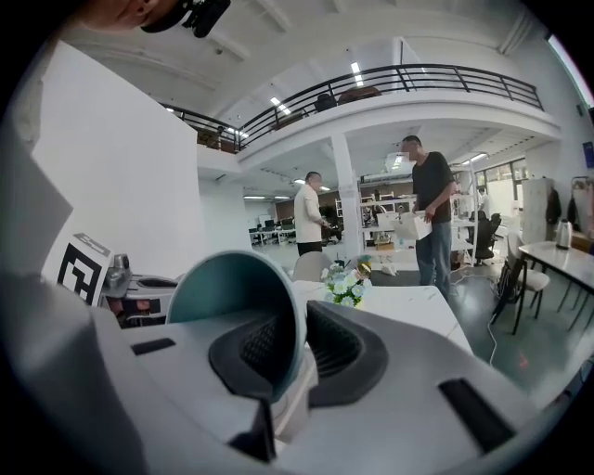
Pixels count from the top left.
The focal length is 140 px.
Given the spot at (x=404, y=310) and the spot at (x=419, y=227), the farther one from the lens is the spot at (x=419, y=227).
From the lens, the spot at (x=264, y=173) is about 3.87m away.
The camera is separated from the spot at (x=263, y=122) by 3.00m.
